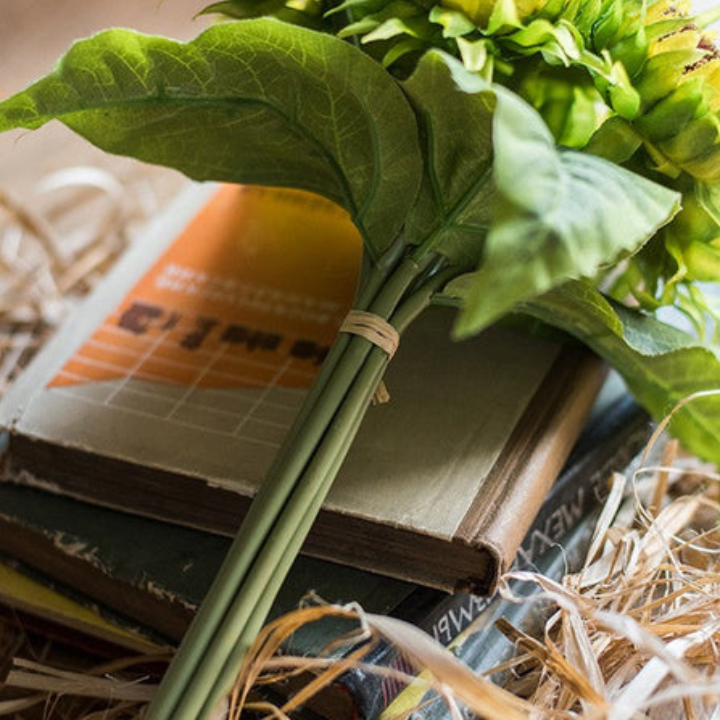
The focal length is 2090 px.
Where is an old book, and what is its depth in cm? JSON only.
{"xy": [194, 556], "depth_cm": 53.8}
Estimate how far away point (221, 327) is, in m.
0.589
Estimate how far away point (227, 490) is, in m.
0.532
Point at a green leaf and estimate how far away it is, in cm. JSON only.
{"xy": [234, 111], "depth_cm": 51.7}
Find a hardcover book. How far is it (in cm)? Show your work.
Position in the image: (247, 374)
Edge pixels: (53, 340), (566, 456)
Size in pixels = √((566 − 53)² + (456 − 340)²) = 526 px
Real size ≈ 14.0 cm
Depth = focal length × real size / size in pixels = 2090 × 14.0 / 526 = 55.6 cm
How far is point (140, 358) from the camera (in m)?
0.577
